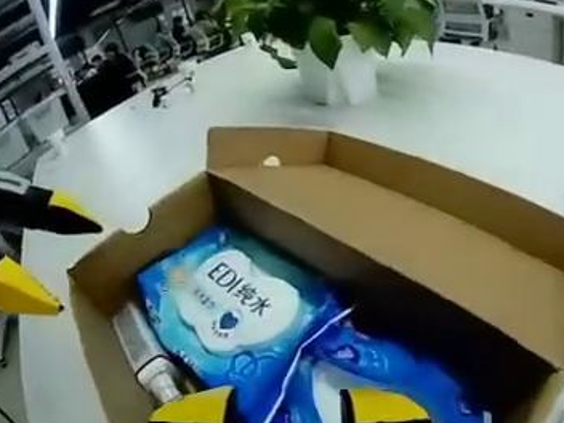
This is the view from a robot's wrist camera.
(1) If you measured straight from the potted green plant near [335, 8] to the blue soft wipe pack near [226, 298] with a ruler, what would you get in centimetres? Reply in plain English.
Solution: roughly 43.9 centimeters
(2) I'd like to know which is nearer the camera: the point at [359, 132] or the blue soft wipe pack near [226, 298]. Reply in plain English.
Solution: It looks like the blue soft wipe pack near [226, 298] is nearer.
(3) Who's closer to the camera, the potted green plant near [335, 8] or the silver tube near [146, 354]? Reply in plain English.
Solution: That would be the silver tube.
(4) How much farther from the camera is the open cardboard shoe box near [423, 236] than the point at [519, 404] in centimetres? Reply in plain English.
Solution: By about 10.9 centimeters.
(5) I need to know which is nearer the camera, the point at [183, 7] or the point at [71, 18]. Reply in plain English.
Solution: The point at [71, 18] is the nearer one.
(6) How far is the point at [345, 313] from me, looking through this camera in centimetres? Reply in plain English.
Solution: 18.8 centimeters, roughly.
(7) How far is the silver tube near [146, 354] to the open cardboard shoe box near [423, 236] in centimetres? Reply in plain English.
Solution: Roughly 21.7 centimeters.
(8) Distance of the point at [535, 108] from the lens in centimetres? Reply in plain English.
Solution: Somewhere near 43.0 centimeters.
